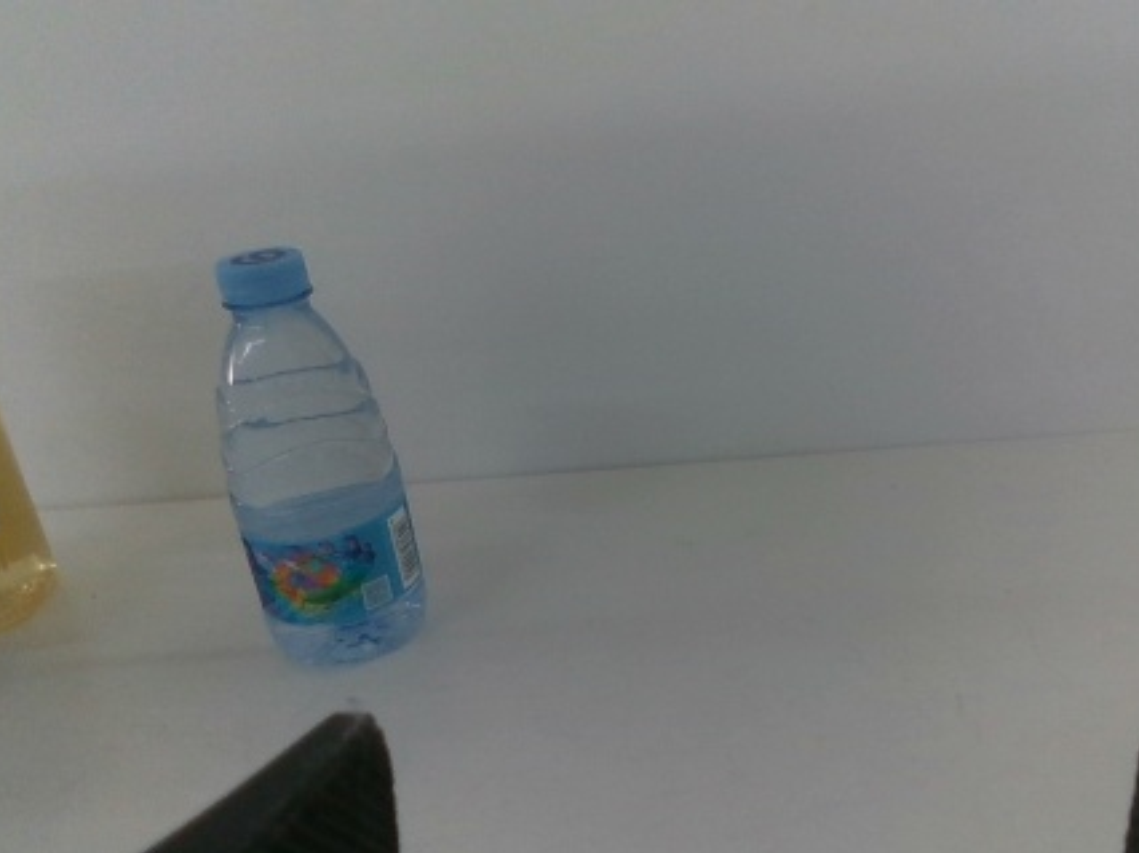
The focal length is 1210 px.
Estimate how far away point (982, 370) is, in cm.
63.3
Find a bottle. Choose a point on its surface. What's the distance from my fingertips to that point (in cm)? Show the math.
Where the fingertips would meet: at (754, 813), depth ≈ 11.9 cm
Bottle: at (308, 453), depth ≈ 47.3 cm
Forward = object depth - fingertip depth = 47.3 - 11.9 = 35.4 cm
Right of the fingertips ≈ -15.2 cm
Down from the fingertips ≈ -4.5 cm
Distance = √(forward² + right² + down²) = √(35.4² + (-15.2)² + (-4.5)²) = 38.8 cm
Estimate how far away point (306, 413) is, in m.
0.470
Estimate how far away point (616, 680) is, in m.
0.475
